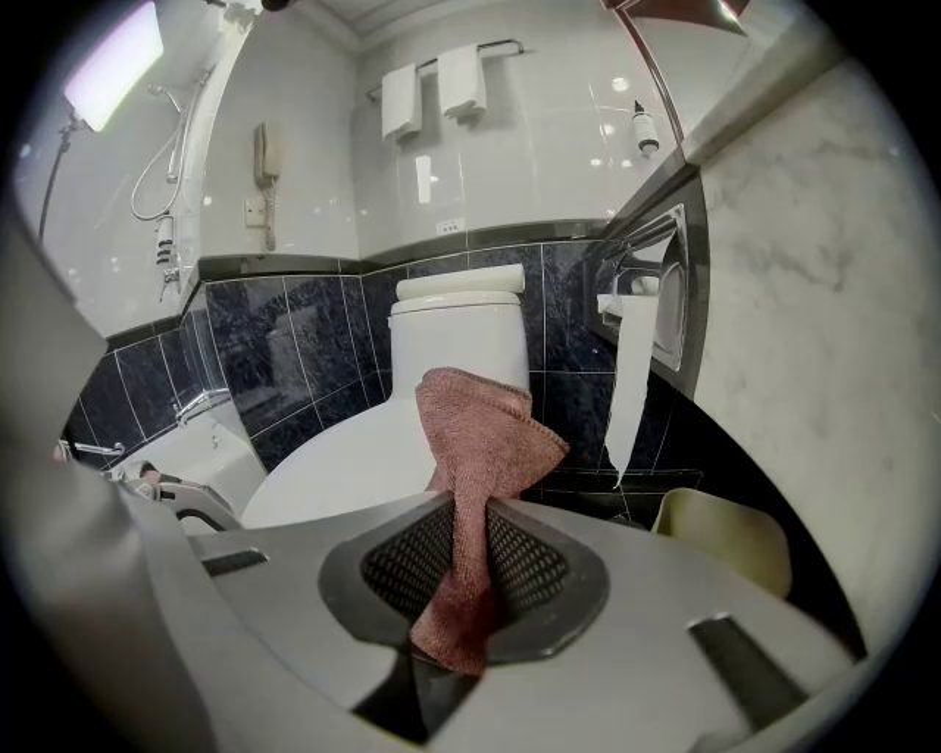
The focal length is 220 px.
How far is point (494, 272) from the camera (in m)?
0.60
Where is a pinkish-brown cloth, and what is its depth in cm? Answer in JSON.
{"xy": [488, 447], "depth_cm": 10.6}
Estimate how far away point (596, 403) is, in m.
0.70
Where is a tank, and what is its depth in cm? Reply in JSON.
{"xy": [475, 333], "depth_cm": 53.6}
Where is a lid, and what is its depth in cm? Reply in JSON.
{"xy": [462, 299], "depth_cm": 51.9}
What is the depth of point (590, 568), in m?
0.04
